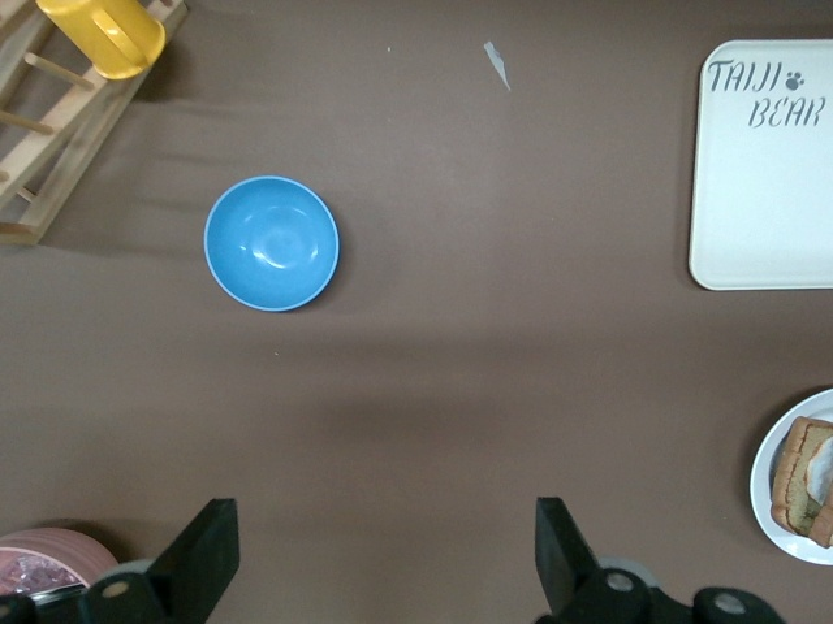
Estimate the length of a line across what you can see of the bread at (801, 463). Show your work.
Actual size ≈ 13.8 cm
Edge pixels: (801, 417), (801, 534)
Apparent size = 534 - 417 = 117 px
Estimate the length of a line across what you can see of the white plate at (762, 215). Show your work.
Actual size ≈ 26.7 cm
Edge pixels: (761, 40), (761, 289)
Apparent size = 289 - 40 = 249 px
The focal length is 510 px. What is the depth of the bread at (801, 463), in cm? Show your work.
Depth = focal length · actual size / apparent size = 510 · 13.8 / 117 = 60.2 cm
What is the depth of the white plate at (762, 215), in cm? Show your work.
Depth = focal length · actual size / apparent size = 510 · 26.7 / 249 = 54.7 cm
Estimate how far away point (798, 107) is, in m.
0.544
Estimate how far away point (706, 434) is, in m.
0.597
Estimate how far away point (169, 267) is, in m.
0.555
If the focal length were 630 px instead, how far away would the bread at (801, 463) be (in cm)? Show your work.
Depth = focal length · actual size / apparent size = 630 · 13.8 / 117 = 74.3 cm
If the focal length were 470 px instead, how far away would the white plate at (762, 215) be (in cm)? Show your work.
Depth = focal length · actual size / apparent size = 470 · 26.7 / 249 = 50.4 cm
